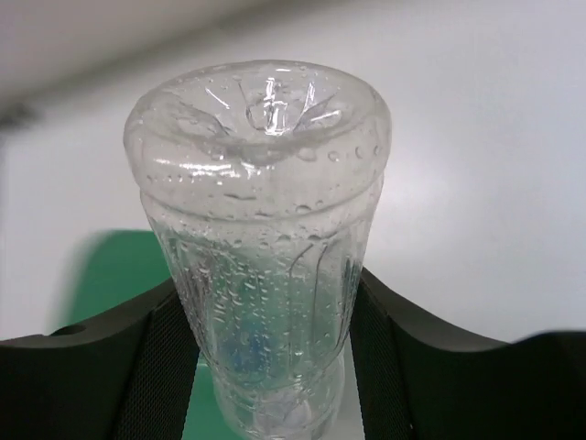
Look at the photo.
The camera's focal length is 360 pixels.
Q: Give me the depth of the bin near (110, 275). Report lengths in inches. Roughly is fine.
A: 13 in.
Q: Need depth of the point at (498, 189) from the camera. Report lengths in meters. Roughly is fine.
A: The camera is 0.45 m from the point at (498, 189).
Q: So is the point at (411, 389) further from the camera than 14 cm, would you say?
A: No
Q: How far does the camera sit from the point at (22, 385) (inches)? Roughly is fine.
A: I'd say 2 in.
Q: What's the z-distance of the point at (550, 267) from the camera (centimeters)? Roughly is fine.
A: Roughly 42 cm.
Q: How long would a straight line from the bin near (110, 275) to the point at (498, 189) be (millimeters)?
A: It comes to 454 mm.
